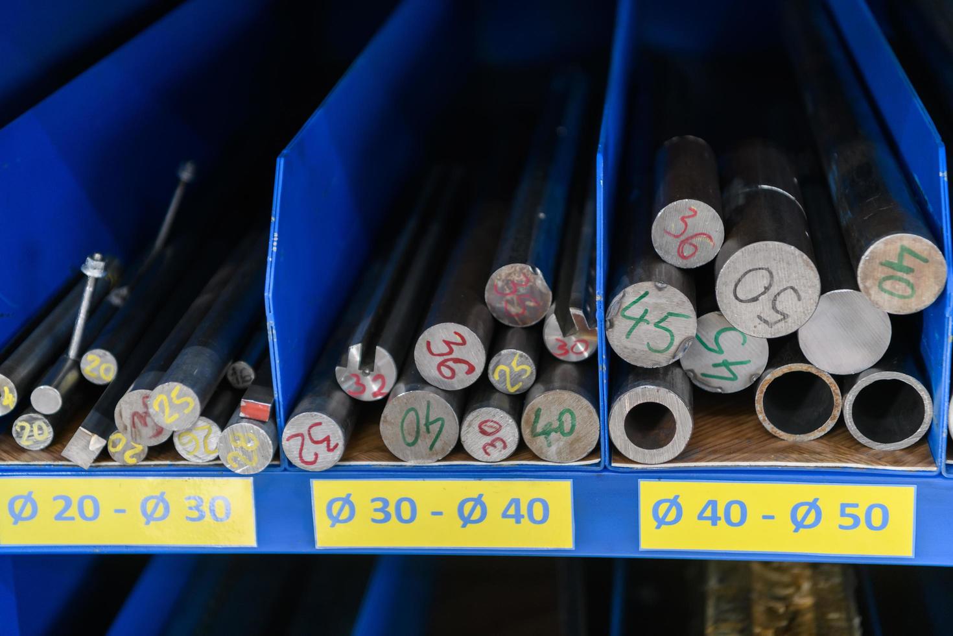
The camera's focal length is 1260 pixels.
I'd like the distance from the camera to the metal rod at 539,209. around 74.2 cm
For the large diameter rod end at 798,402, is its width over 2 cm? yes
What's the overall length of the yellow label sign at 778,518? around 14.0 cm
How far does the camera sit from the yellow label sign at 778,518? around 64.3 cm
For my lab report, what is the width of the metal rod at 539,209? around 3.1 cm
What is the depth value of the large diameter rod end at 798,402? around 67.0 cm
